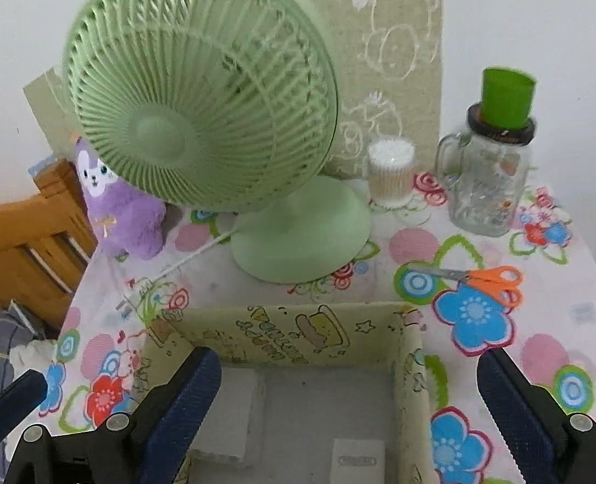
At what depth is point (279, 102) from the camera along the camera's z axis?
181 millimetres

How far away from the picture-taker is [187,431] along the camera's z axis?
0.086 metres

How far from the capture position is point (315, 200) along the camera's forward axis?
411mm

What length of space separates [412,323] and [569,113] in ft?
1.445

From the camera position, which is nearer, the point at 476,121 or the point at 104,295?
the point at 476,121

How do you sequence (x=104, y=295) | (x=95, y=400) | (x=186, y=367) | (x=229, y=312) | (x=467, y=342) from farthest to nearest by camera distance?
1. (x=104, y=295)
2. (x=95, y=400)
3. (x=467, y=342)
4. (x=229, y=312)
5. (x=186, y=367)

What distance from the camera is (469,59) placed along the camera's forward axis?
33.7 centimetres

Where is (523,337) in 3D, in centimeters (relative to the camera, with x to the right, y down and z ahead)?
(21.1, 9.0, 25.9)

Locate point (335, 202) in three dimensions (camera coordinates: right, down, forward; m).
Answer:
(0.045, -0.047, 0.407)

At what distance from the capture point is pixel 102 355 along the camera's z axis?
352 mm

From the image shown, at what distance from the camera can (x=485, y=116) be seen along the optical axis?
26.7 centimetres

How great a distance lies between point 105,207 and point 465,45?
496 mm

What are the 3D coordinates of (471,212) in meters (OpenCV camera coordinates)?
(0.189, -0.034, 0.336)

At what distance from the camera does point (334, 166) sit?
469mm

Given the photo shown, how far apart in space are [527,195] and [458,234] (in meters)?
0.136

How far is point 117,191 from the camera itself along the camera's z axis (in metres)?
0.390

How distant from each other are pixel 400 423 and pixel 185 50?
0.262m

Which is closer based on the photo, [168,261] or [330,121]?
[330,121]

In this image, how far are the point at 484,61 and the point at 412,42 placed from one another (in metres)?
0.098

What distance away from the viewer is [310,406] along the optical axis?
10.30 inches

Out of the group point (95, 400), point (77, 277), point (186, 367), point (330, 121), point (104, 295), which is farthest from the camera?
point (77, 277)

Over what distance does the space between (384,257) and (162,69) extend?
0.289 metres
